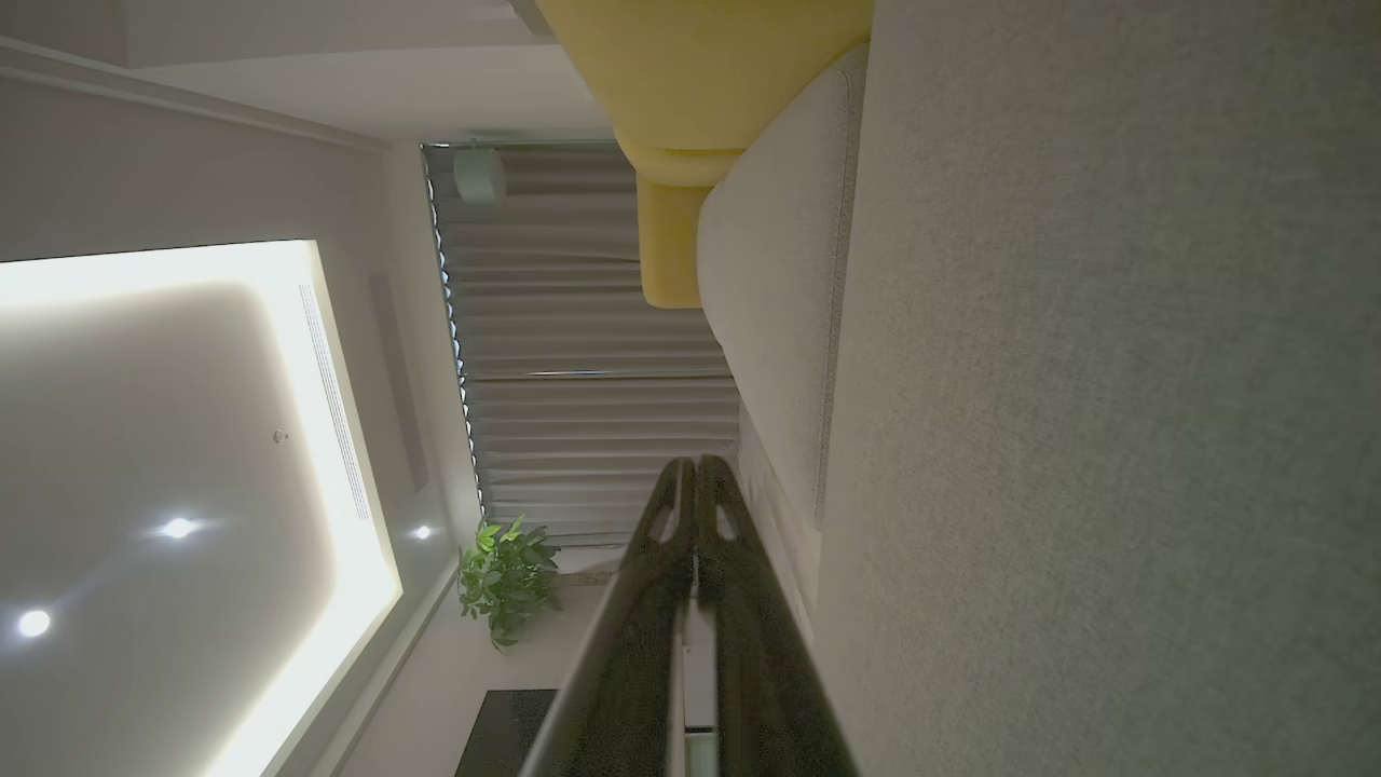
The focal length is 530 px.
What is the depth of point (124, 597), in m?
1.843
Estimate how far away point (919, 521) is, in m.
0.253
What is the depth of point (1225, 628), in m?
0.117
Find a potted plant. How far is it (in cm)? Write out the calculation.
Location: (505, 578)
Edges: (463, 610), (546, 545)
Size in the image = sqrt((546 - 463)**2 + (610 - 545)**2) = 105 px
Real size ~ 72.6 cm
Distance from the camera = focal length * real size / size in the image = 530 * 72.6 / 105 = 366.5 cm
